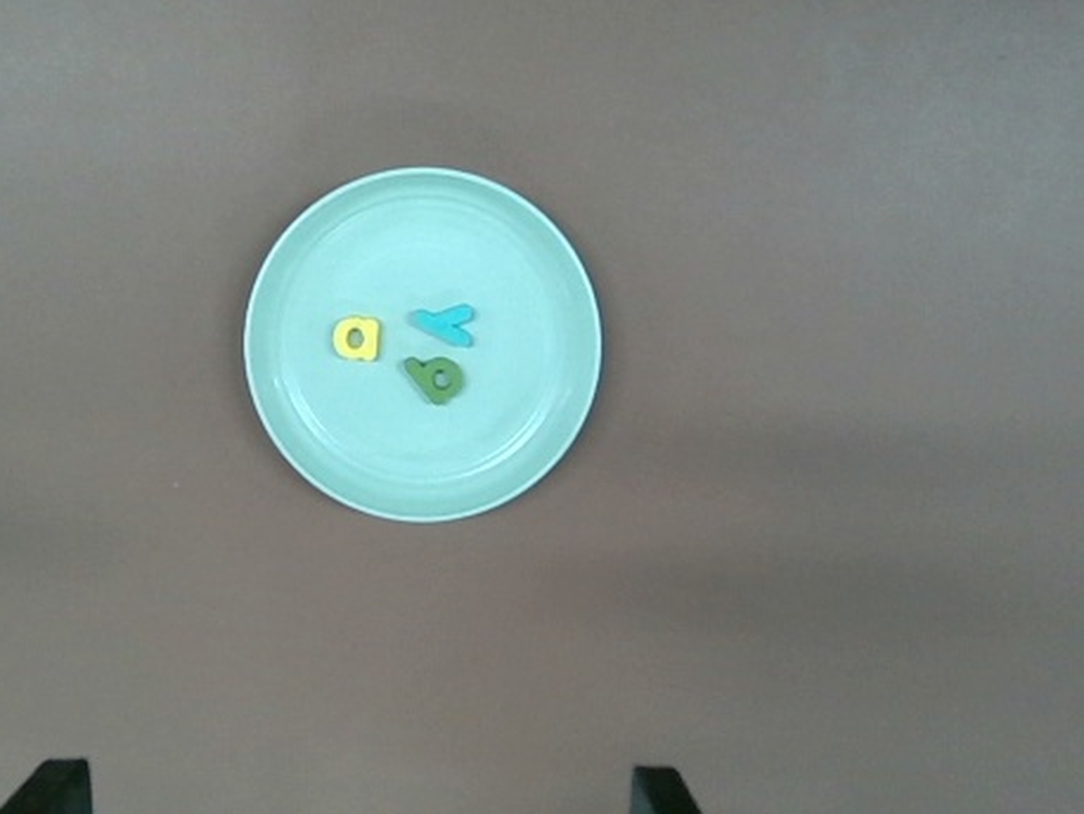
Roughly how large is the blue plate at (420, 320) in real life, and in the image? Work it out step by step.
Real size ~ 19.8 cm
Opposite edges: (244, 344), (599, 344)
Size in the image = 599 - 244 = 355 px
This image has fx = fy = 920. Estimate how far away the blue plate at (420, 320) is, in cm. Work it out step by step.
Distance = focal length * real size / size in the image = 920 * 19.8 / 355 = 51.3 cm
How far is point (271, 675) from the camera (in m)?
0.588
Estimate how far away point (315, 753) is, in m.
0.602
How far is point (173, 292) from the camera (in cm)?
52.8
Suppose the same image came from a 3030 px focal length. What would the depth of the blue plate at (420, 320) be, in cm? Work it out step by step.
Distance = focal length * real size / size in the image = 3030 * 19.8 / 355 = 169.0 cm
